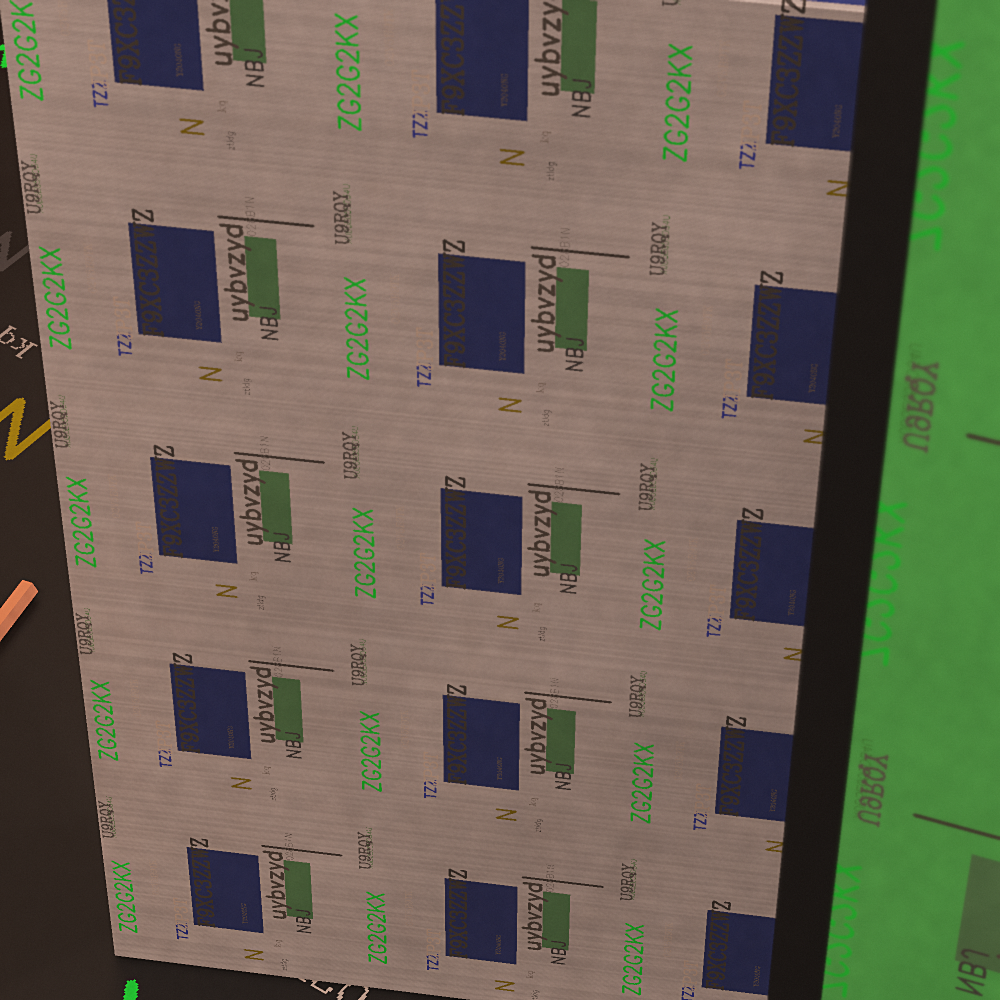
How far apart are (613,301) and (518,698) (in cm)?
11.4

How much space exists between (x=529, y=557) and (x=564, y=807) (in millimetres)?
77

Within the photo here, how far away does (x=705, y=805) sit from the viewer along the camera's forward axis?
27.62 inches

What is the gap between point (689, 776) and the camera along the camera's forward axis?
0.696m

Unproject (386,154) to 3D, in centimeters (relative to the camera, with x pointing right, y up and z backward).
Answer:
(-2.1, 6.5, -59.4)

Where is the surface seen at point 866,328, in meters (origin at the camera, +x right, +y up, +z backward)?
(0.049, 0.023, -0.419)

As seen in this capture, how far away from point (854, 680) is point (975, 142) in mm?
99

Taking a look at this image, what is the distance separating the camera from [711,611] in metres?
0.661

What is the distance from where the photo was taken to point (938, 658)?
453mm

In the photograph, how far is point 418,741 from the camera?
2.303 ft

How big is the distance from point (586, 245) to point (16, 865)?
0.898 ft

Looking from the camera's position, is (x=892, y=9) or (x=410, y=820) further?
(x=410, y=820)

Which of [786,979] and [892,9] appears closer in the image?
[892,9]

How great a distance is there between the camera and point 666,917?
0.729 meters

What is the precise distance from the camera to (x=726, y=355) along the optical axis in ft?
2.015

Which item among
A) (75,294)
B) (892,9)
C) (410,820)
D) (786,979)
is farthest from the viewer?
(410,820)

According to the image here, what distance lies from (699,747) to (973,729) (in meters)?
0.232

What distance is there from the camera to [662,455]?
2.080 feet

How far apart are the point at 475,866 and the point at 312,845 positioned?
0.125ft

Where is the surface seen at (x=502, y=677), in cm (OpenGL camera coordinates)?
(0.1, -3.8, -68.4)

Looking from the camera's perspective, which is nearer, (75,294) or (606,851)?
(75,294)

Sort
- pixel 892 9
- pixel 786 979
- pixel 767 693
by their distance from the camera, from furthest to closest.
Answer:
pixel 767 693, pixel 786 979, pixel 892 9

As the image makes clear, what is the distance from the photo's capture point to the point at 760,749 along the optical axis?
687 mm
